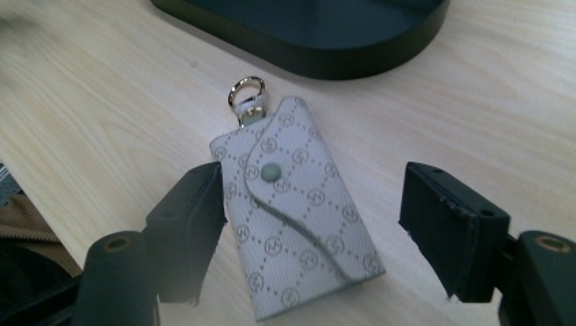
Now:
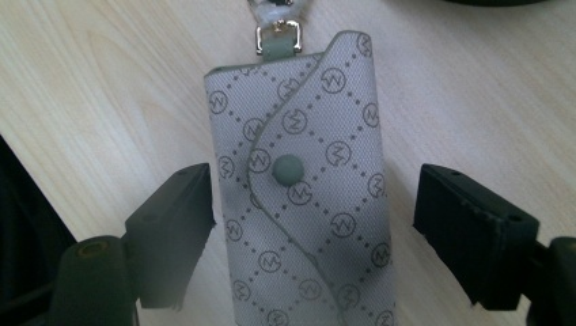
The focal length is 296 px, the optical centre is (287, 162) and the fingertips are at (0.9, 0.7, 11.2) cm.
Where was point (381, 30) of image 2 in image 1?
[312, 103]
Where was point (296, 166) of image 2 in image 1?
[275, 169]
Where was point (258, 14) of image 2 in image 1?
[238, 109]
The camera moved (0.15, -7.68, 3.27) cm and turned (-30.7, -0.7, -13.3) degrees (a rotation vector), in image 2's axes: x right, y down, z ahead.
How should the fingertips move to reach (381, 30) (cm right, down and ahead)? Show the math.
Same point in image 1: (312, 103)
Lens distortion: small
Without the rotation = (312, 103) rotated by (30.7, 0.7, 13.3) degrees = (363, -91)
Parallax in y = -91 - 30 = -121 px
Pixels from centre = -91 - 162 = -253 px
Depth = (focal length * move down - pixels from centre * move ahead) / parallax = (296 * (-7.68) - (-253) * 3.27) / (-121) = (-2273.28 - (-827.31)) / (-121) = -1445.97 / (-121) = 12.0 cm
Right of the camera = (x - centre x) * depth / focal length = (381 - 287) * 12.0 / 296 = 3.8 cm
Down from the camera = (y - centre y) * depth / focal length = (30 - 162) * 12.0 / 296 = -5.4 cm
Offset = (right, down, depth) - fingertips = (3.8, -5.4, 12.0) - (0.9, 0.7, 11.2) = (2.9, -6.1, 0.8) cm
Would closing now pinch that exact spot? no
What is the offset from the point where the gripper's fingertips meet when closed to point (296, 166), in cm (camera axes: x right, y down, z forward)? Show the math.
Same point in image 1: (275, 169)
Lens distortion: small
Without the rotation = (275, 169) rotated by (30.7, 0.7, 13.3) degrees = (296, -6)
Parallax in y = -6 - 166 = -172 px
Pixels from centre = -6 - 162 = -168 px
Depth = (focal length * move down - pixels from centre * move ahead) / parallax = (296 * (-7.68) - (-168) * 3.27) / (-172) = (-2273.28 - (-549.36)) / (-172) = -1723.92 / (-172) = 10.0 cm
Right of the camera = (x - centre x) * depth / focal length = (296 - 287) * 10.0 / 296 = 0.3 cm
Down from the camera = (y - centre y) * depth / focal length = (166 - 162) * 10.0 / 296 = 0.1 cm
Offset = (right, down, depth) - fingertips = (0.3, 0.1, 10.0) - (0.9, 0.7, 11.2) = (-0.6, -0.6, -1.2) cm
Would closing now pinch that exact spot? yes
